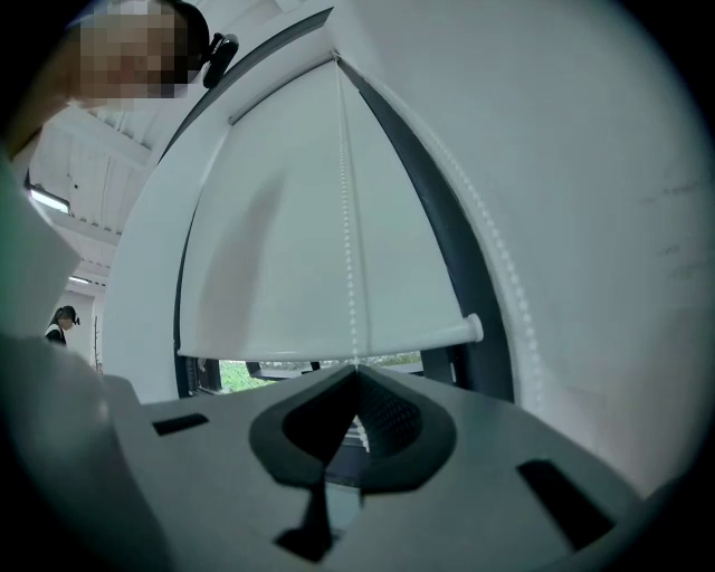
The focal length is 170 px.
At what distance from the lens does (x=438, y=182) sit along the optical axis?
172 mm

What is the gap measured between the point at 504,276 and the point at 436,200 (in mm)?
109

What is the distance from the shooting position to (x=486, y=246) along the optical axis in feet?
0.430

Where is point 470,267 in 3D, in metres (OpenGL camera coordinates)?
(0.109, 0.014, -0.143)

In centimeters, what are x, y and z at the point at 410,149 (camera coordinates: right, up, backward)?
(7.6, 18.9, -19.6)

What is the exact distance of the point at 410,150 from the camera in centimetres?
19.6

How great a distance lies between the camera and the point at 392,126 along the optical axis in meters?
0.214

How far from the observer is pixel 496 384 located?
11.3 centimetres

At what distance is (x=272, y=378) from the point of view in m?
0.542

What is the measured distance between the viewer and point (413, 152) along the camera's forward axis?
7.61 inches

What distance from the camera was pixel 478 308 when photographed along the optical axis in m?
0.134

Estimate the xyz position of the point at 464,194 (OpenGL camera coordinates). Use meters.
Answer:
(0.109, 0.089, -0.144)

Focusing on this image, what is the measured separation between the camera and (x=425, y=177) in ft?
0.590
